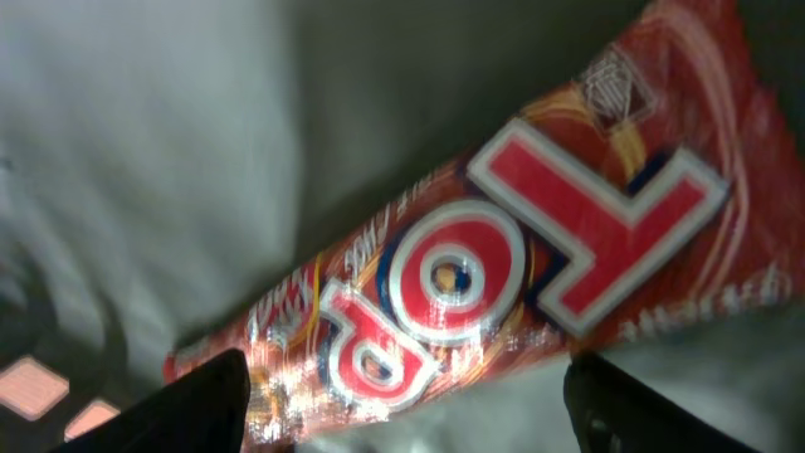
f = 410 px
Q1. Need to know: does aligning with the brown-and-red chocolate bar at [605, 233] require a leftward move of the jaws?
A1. Nope

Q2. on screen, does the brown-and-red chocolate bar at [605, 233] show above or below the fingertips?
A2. Above

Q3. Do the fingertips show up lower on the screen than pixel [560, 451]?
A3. Nope

